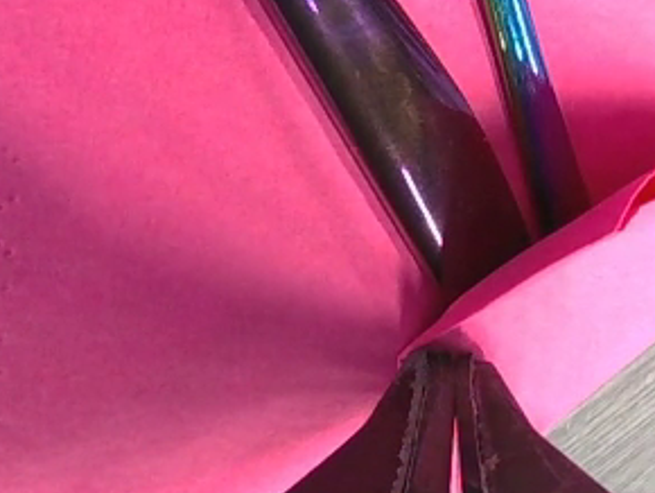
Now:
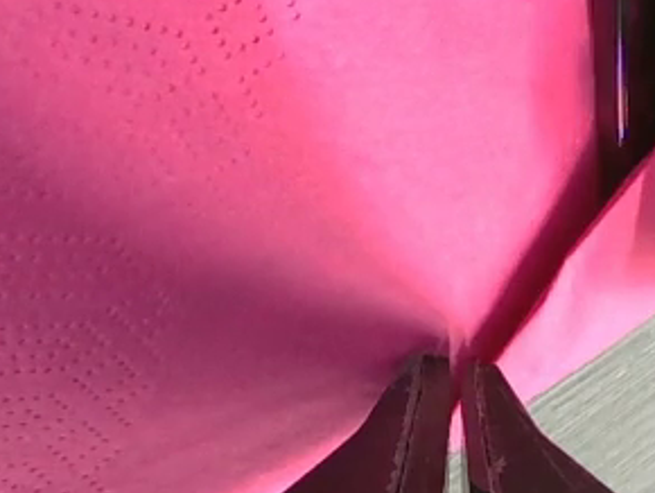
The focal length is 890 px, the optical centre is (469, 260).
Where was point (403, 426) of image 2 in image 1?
on the gripper
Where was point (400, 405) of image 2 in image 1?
on the gripper
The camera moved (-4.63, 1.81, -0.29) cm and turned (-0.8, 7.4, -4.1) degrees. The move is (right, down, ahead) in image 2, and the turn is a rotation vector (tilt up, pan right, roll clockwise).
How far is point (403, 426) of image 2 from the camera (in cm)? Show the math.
Same point in image 1: it moves with the camera, so can't triangulate
Depth by eye ≈ 10.7 cm
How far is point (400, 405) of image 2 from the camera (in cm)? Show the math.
Same point in image 1: it moves with the camera, so can't triangulate
Depth by eye ≈ 11.5 cm
